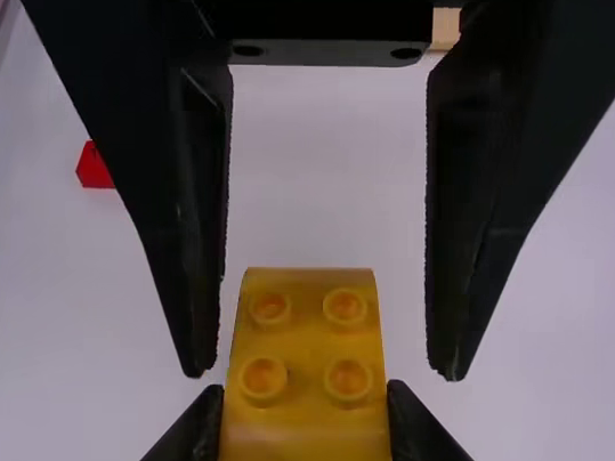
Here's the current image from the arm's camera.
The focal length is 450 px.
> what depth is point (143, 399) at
26.2 cm, roughly.
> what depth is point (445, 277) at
8.8 cm, roughly.
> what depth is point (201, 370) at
9.0 cm, roughly.
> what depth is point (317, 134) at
39.4 cm, roughly.
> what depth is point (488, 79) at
7.8 cm, roughly.
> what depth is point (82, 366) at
26.9 cm, roughly.
